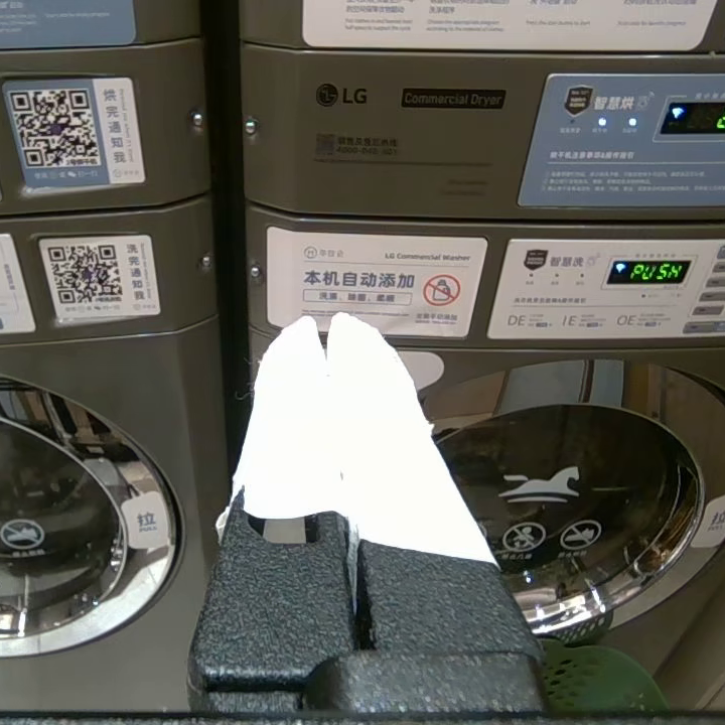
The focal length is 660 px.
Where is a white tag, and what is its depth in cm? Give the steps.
Pixel: (391, 278)
Edge pixels: (268, 278), (477, 288)
Apparent size = √((477 − 268)² + (288 − 278)²) = 209 px
Real size ≈ 18.7 cm
Distance = focal length × real size / apparent size = 660 × 18.7 / 209 = 59.1 cm
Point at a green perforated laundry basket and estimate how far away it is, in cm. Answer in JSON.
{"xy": [596, 681], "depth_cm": 98.7}
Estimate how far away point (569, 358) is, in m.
0.633
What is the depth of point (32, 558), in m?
0.855
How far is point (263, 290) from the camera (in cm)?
61.8
